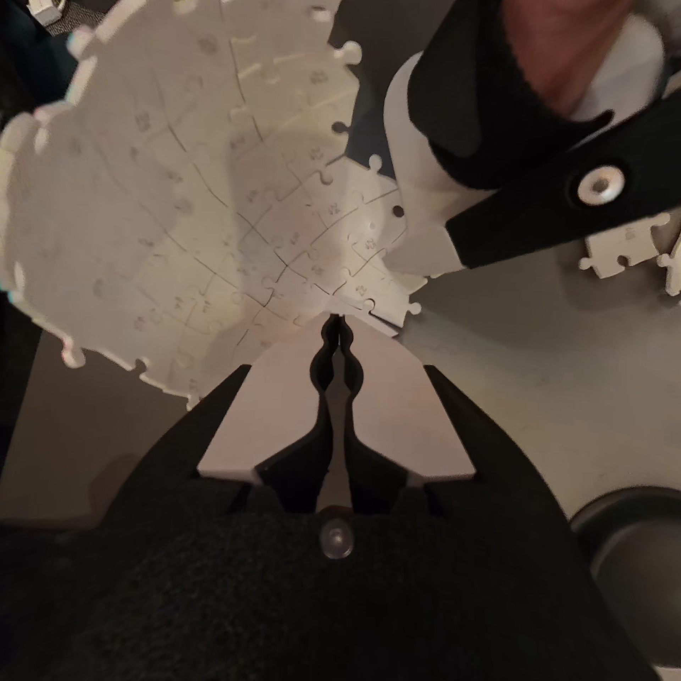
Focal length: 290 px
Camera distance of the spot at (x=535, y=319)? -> About 14.6 cm.
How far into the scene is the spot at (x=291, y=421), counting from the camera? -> That's 7.5 cm.
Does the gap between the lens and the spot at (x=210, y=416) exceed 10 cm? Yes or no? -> no
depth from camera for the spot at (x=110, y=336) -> 8.6 cm.
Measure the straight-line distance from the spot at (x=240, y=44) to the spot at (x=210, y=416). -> 9.2 cm
